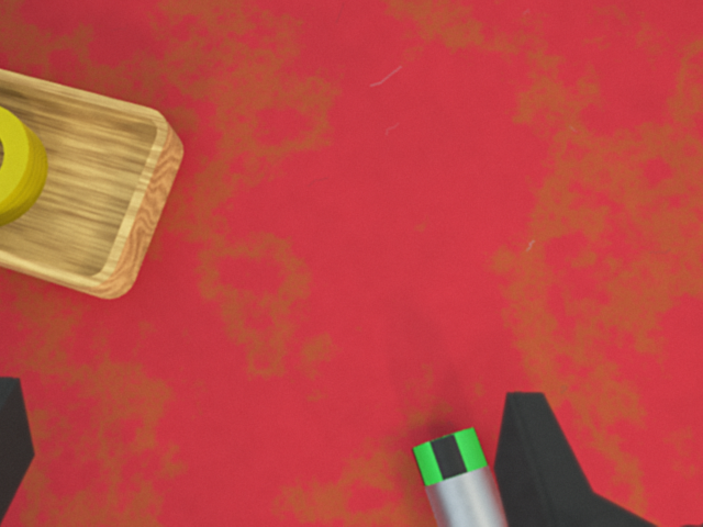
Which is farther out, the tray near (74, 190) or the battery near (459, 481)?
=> The tray
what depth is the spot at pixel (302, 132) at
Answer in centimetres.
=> Around 35.6 centimetres
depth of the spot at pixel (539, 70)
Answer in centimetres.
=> Around 35.4 centimetres
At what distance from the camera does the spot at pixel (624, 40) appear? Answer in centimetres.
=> Around 35.4 centimetres
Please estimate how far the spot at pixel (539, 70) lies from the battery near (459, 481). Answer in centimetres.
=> Around 18.7 centimetres
